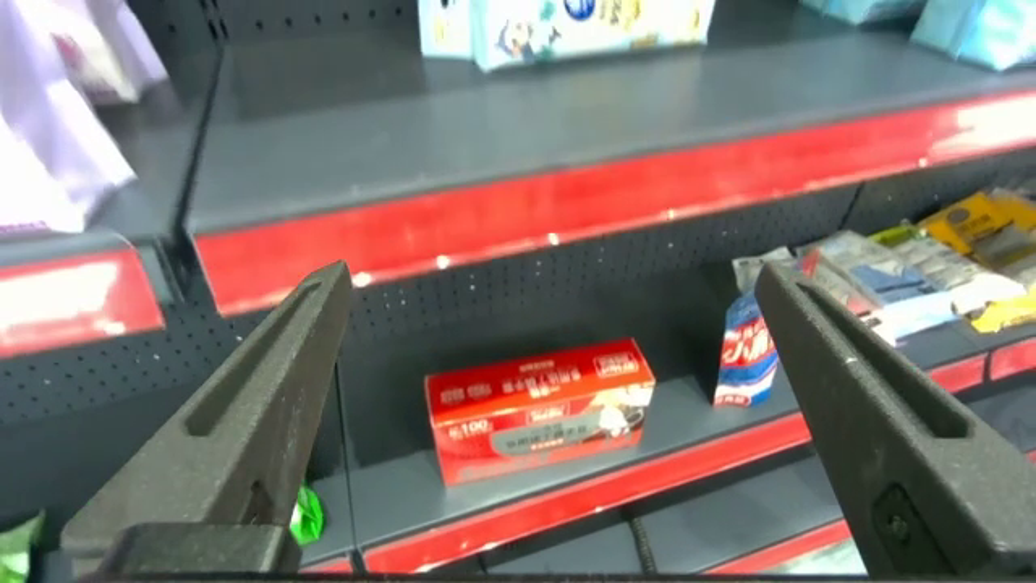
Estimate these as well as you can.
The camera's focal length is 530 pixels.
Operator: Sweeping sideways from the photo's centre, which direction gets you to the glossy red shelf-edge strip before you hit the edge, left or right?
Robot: left
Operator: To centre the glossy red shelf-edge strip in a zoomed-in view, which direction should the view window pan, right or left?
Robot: left
